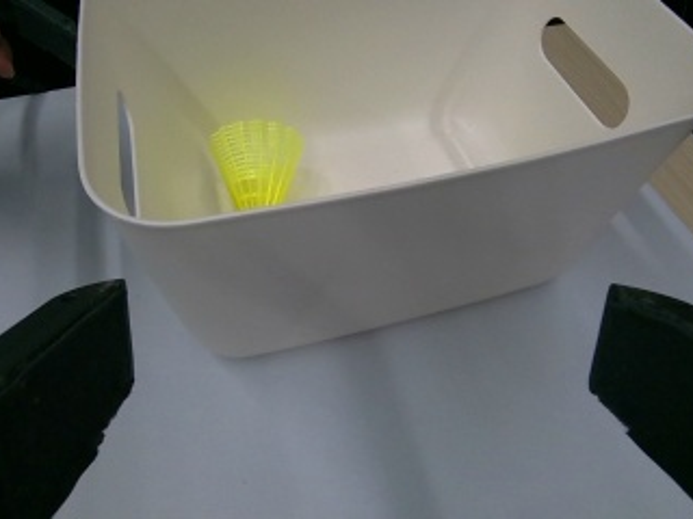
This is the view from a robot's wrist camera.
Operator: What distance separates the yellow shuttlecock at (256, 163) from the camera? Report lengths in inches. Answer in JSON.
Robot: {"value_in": 11.8}
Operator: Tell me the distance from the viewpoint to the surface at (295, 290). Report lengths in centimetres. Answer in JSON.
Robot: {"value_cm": 20.9}
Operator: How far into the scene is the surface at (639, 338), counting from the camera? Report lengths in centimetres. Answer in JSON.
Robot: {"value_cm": 8.0}
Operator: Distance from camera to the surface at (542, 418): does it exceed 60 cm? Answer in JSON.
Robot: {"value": false}
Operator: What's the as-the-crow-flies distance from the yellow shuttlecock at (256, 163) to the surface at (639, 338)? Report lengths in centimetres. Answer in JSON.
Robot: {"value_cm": 25.6}
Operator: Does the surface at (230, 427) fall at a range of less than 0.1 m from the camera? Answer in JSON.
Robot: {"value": false}
